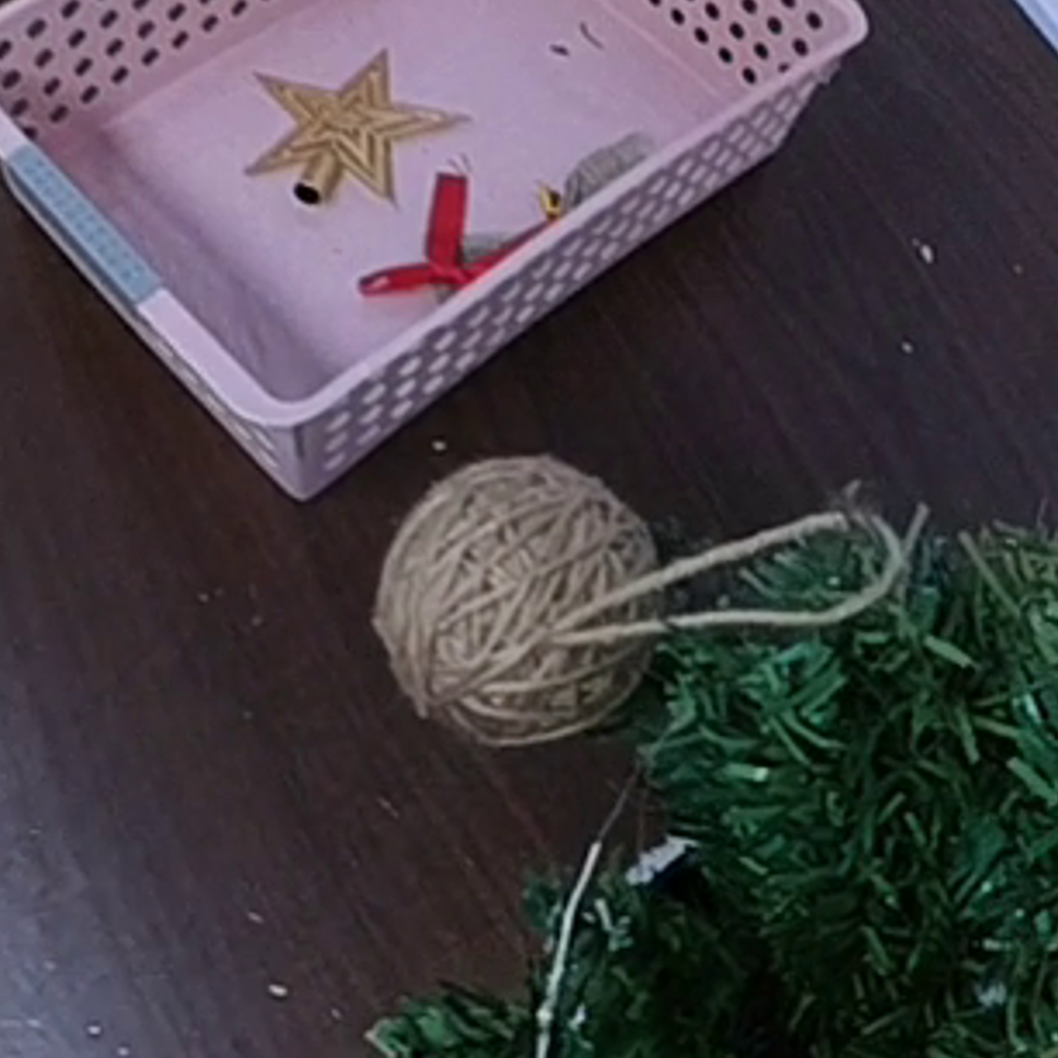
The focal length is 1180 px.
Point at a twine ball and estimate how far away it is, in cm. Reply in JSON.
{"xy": [506, 561], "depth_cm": 20.2}
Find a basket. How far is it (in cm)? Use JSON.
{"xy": [582, 8], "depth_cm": 47.7}
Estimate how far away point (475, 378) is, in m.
0.418
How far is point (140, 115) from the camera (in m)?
0.404
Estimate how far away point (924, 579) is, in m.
0.184
